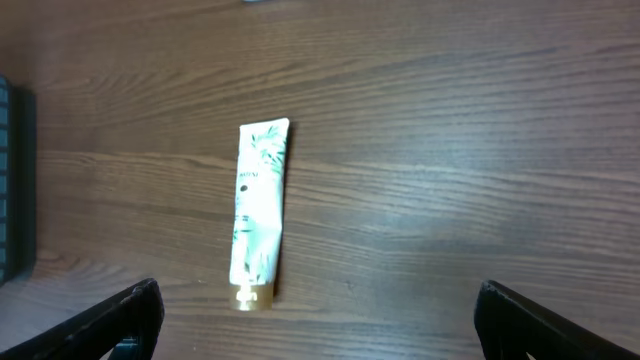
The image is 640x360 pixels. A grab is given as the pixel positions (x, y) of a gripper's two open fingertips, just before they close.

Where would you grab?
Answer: [[234, 212], [295, 210]]

